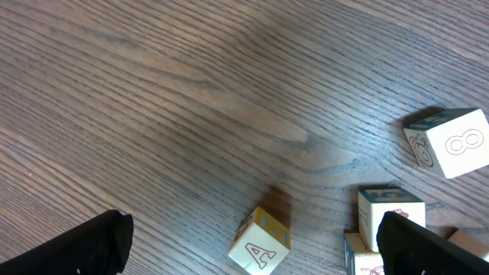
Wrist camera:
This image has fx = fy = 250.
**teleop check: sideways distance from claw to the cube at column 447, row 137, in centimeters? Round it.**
right: 11

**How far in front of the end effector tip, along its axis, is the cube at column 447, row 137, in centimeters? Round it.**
5

